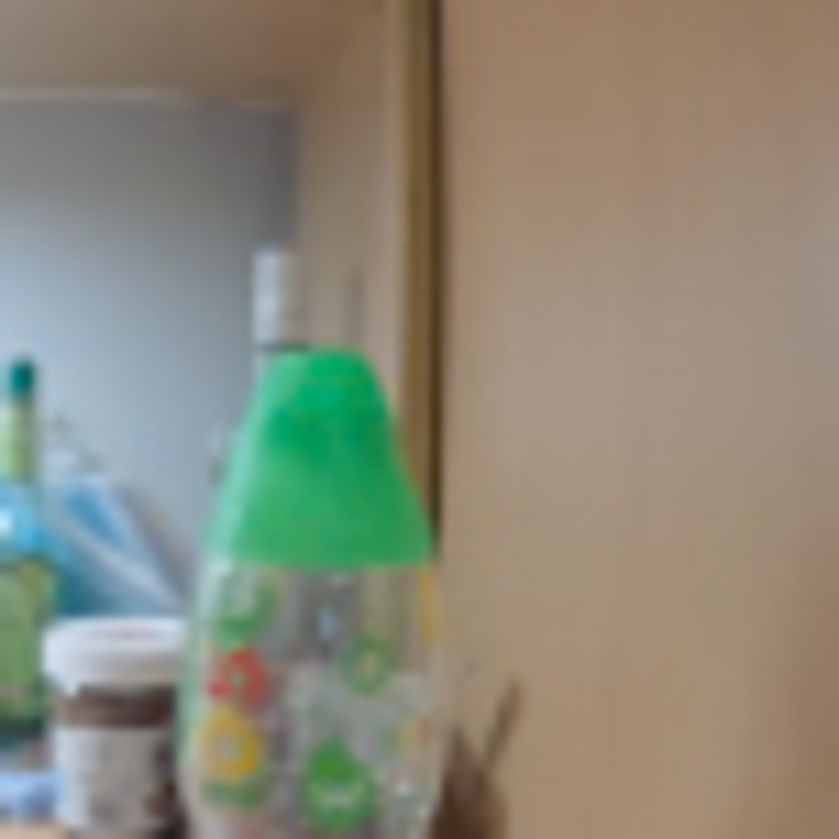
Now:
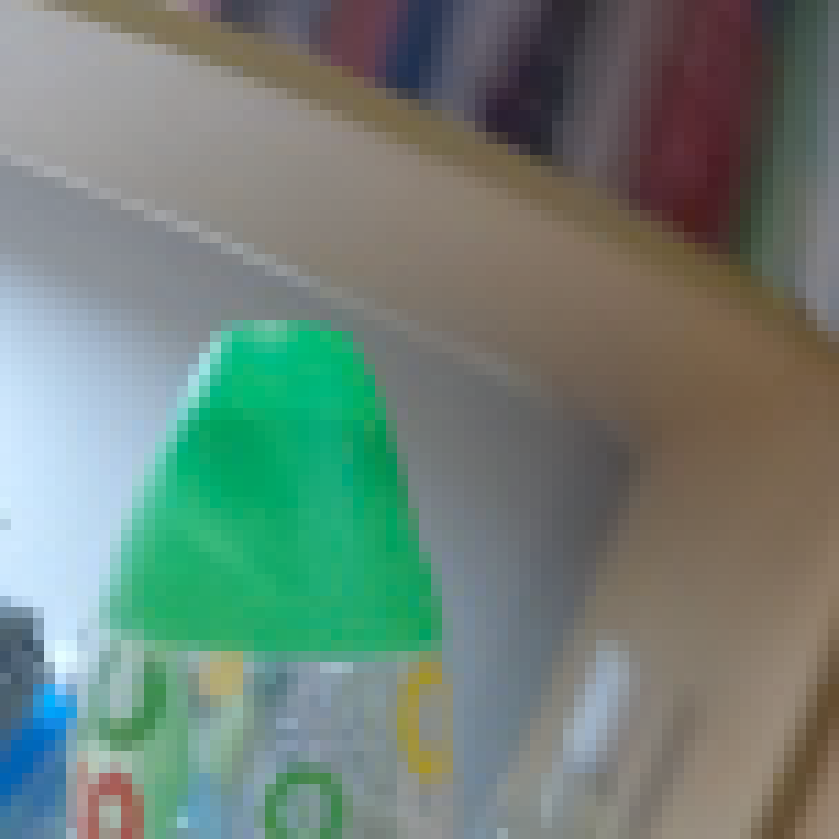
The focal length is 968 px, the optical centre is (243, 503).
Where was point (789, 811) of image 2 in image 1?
[438, 312]
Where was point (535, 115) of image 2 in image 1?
out of view
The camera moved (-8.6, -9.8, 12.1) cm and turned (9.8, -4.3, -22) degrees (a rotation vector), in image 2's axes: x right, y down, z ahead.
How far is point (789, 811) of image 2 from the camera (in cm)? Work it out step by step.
Same point in image 1: (438, 312)
Lens distortion: too large to triangulate
Estimated depth ≈ 35.0 cm
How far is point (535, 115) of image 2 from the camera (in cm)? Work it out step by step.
Same point in image 1: out of view, so can't triangulate
Estimated depth ≈ 36.1 cm
